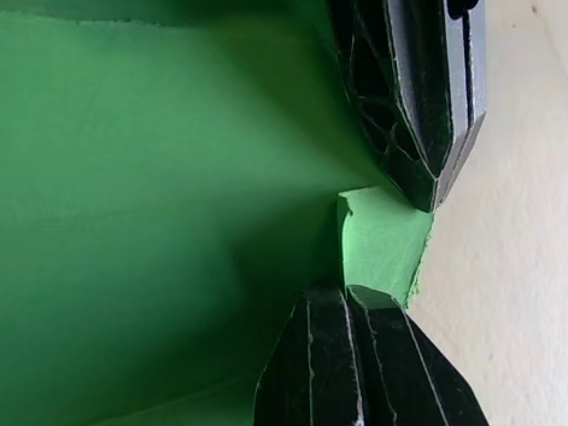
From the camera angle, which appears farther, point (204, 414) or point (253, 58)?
point (253, 58)

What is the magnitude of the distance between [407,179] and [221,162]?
43mm

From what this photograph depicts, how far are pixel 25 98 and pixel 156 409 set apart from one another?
2.41 inches

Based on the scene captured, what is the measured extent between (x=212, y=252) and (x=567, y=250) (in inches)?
3.98

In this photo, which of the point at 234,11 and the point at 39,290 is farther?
the point at 234,11

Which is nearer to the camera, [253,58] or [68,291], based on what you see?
[68,291]

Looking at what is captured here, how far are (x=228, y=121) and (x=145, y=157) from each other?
0.78 inches

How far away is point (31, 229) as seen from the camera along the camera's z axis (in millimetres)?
84

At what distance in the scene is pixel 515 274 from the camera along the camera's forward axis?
120 millimetres

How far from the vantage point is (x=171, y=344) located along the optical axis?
0.282 feet

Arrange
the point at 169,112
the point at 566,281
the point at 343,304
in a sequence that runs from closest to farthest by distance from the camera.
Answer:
the point at 343,304
the point at 169,112
the point at 566,281

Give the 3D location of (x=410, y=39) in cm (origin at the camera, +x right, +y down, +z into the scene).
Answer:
(2.4, -3.3, 9.1)

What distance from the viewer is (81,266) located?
0.085m

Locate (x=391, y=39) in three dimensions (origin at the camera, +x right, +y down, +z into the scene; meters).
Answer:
(0.020, -0.033, 0.089)

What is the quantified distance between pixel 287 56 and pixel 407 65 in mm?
32

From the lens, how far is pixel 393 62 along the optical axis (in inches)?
3.58

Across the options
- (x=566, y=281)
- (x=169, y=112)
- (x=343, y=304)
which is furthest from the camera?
(x=566, y=281)

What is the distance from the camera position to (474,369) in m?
0.106

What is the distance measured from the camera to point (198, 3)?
0.357 feet

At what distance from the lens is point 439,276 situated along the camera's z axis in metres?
0.111

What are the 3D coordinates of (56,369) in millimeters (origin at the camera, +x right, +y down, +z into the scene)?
(-38, 26, 78)

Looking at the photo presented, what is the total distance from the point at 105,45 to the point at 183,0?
0.021 meters

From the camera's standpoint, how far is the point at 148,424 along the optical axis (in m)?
0.080
